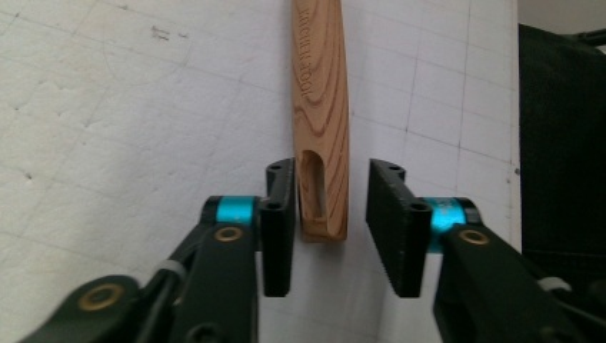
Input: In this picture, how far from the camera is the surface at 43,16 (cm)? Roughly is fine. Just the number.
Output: 13
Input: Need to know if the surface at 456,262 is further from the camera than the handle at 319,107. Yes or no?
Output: no
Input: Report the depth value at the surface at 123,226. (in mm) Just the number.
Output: 103
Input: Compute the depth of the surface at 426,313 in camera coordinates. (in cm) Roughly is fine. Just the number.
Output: 10
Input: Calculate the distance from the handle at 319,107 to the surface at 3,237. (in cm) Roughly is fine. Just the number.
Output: 11
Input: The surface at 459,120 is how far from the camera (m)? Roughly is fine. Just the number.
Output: 0.14
